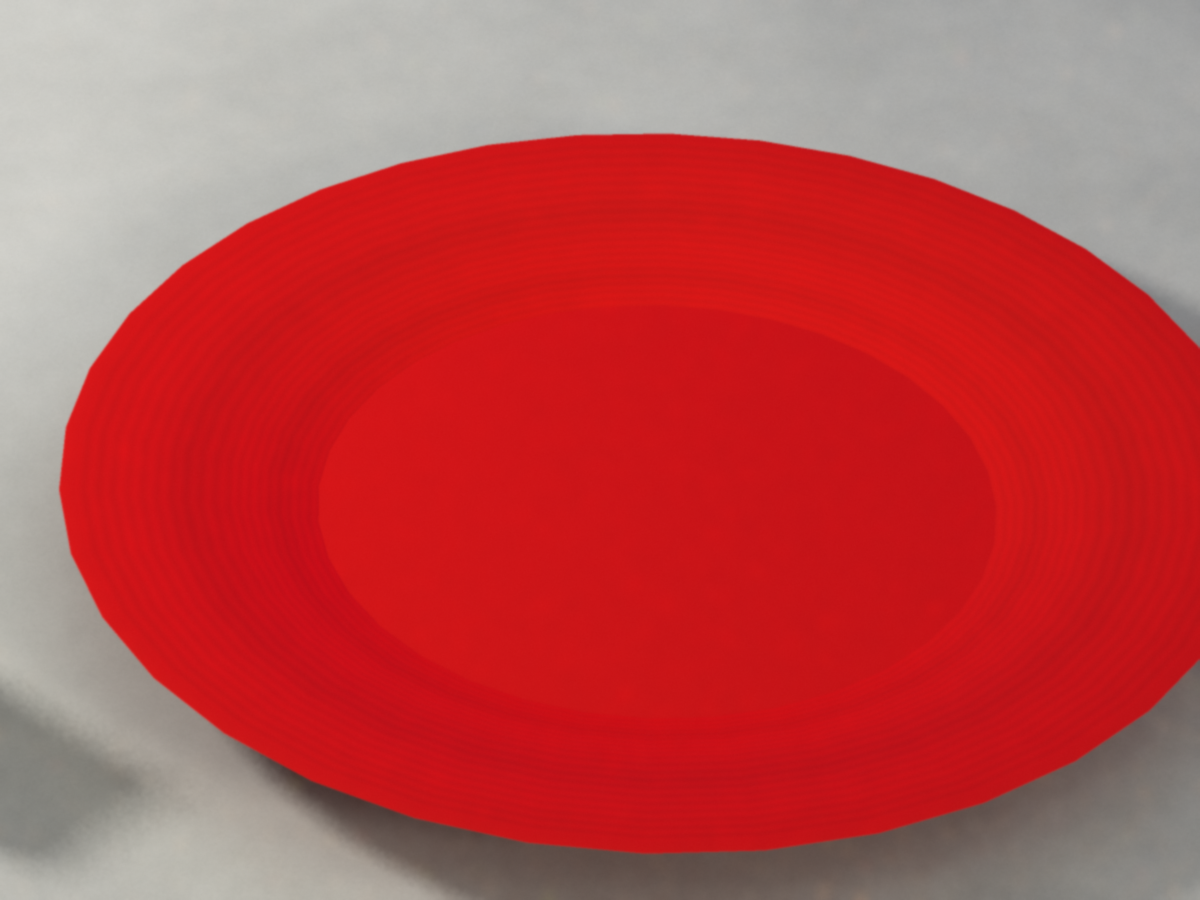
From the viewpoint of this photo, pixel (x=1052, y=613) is 70.0 cm away.
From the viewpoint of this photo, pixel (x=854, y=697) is 68.6 cm away.
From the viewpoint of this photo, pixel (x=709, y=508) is 73.6 cm away.
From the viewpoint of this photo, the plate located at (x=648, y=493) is 74.0 cm away.
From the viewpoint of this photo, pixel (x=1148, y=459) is 73.6 cm away.
